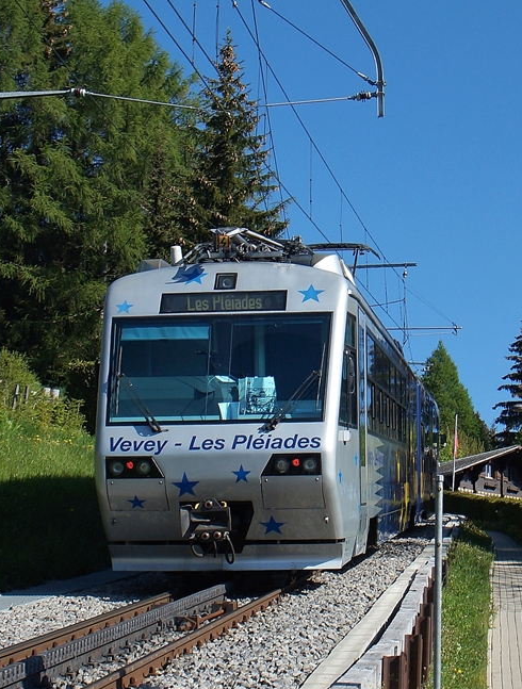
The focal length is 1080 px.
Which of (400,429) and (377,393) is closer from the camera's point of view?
(377,393)

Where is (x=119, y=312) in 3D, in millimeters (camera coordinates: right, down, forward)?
(-1541, -349, 11695)

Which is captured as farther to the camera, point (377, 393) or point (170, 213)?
point (170, 213)

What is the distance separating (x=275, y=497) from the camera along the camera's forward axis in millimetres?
10926

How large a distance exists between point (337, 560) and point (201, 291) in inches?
125

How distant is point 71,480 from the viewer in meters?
18.9

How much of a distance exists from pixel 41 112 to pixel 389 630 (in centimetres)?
3709

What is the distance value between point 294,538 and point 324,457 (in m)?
1.00

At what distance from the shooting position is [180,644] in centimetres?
842

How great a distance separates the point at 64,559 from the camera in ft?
48.7

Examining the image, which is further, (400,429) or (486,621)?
(400,429)

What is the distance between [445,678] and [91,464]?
14.1 metres

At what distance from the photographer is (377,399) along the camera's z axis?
14.8m

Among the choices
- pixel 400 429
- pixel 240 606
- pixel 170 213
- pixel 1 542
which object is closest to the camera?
pixel 240 606

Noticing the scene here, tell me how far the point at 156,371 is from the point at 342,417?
80.0 inches

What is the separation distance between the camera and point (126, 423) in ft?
36.9

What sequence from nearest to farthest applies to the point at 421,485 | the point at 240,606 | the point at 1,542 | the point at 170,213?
the point at 240,606 < the point at 1,542 < the point at 421,485 < the point at 170,213

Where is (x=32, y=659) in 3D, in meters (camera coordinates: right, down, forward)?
(-1.53, 2.11, 7.23)

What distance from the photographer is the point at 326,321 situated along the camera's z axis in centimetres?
1136

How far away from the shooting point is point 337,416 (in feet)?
36.4

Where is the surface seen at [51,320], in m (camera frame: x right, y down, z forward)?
(-8.28, -0.97, 42.27)

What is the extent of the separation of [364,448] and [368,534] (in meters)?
1.90

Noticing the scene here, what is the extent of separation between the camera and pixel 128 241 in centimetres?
4343
